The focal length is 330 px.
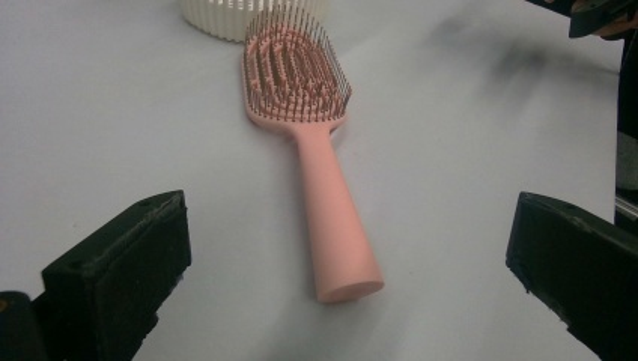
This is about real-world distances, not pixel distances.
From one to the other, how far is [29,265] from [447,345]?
0.656ft

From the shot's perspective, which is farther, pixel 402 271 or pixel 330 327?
pixel 402 271

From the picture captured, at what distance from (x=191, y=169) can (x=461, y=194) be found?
17.6 cm

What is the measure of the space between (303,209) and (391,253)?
0.057m

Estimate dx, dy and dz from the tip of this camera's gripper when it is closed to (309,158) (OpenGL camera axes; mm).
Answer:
(-15, 20, -75)

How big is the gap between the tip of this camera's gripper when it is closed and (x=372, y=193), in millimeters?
99

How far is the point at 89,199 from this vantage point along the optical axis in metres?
0.173

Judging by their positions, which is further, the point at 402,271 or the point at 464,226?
the point at 464,226

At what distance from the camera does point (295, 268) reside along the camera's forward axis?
170 mm

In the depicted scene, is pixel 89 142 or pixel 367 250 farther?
pixel 89 142

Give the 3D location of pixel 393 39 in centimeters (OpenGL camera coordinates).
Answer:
(7.8, 14.8, -34.3)

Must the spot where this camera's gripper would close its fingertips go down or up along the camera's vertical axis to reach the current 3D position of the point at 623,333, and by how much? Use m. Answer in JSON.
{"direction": "down", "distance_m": 0.022}

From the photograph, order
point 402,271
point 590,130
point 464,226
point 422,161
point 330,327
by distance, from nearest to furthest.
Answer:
1. point 330,327
2. point 402,271
3. point 464,226
4. point 422,161
5. point 590,130

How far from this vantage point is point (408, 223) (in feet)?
0.655

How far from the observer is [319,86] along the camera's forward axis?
247mm

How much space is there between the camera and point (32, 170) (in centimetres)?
17.7

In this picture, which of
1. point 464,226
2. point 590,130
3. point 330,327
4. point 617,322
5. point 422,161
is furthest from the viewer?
point 590,130

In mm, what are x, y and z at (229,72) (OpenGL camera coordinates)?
(-72, 86, -260)

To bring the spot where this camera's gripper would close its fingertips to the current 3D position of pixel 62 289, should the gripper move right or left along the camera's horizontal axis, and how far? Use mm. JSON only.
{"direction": "left", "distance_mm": 53}

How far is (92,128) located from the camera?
20.2cm

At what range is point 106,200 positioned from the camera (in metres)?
0.174

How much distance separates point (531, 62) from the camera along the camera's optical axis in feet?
1.191

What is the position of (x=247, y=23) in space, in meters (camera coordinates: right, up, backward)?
(-0.058, 0.128, -0.265)

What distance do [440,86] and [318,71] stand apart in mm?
120

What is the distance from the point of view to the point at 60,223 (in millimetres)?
163

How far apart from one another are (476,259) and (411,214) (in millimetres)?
45

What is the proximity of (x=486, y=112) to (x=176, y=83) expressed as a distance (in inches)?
10.22
